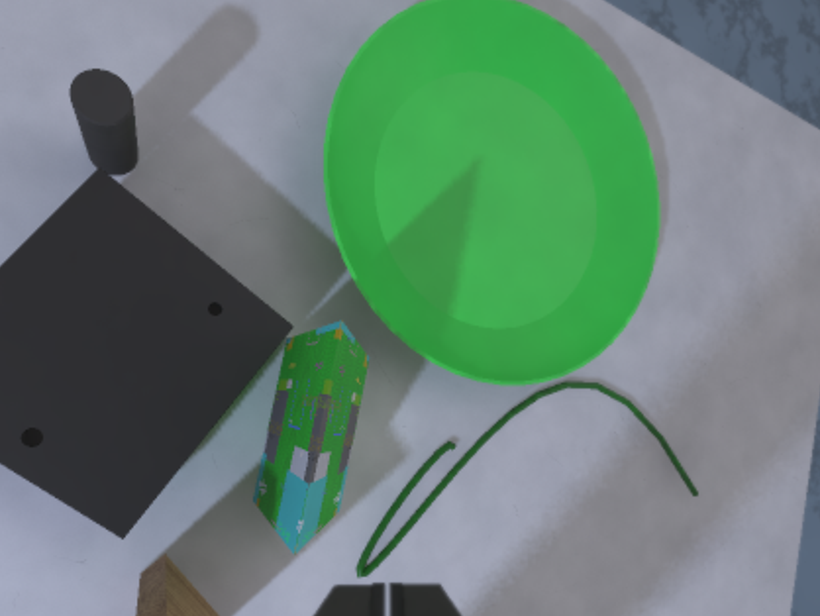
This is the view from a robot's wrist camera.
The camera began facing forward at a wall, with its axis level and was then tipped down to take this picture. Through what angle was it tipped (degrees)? 66°
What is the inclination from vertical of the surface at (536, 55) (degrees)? 60°
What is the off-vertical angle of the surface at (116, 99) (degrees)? 90°
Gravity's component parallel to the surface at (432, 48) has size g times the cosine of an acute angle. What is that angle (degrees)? 61°
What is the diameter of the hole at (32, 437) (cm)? 0.9 cm
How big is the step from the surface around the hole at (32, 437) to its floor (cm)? 1.0 cm
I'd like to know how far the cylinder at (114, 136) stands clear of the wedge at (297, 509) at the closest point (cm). 13.2 cm
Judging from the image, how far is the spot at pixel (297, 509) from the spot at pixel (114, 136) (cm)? 20.1 cm
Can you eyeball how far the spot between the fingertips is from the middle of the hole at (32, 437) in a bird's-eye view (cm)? 9.4 cm
